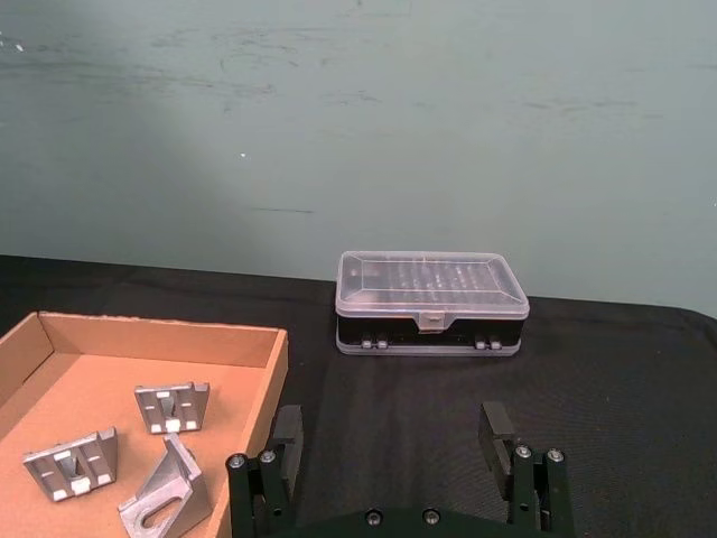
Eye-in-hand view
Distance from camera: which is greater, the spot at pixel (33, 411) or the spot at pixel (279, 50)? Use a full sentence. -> Of the spot at pixel (33, 411) and the spot at pixel (279, 50), the camera is farther from the spot at pixel (279, 50).
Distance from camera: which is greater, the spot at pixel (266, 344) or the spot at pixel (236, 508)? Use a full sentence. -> Of the spot at pixel (266, 344) and the spot at pixel (236, 508), the camera is farther from the spot at pixel (266, 344).
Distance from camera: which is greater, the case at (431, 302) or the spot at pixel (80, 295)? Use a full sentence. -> Of the case at (431, 302) and the spot at pixel (80, 295), the camera is farther from the spot at pixel (80, 295).
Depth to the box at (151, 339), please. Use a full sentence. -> The box at (151, 339) is at a depth of 346 mm.
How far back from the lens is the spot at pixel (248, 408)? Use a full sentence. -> The distance between the camera and the spot at pixel (248, 408) comes out to 318 mm.
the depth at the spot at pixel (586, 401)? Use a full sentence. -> The image puts the spot at pixel (586, 401) at a depth of 333 mm.
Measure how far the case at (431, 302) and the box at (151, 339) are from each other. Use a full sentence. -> The case at (431, 302) and the box at (151, 339) sit about 224 mm from each other.
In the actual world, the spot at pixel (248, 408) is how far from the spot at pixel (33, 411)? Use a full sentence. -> The segment joining the spot at pixel (248, 408) and the spot at pixel (33, 411) has a length of 150 mm.
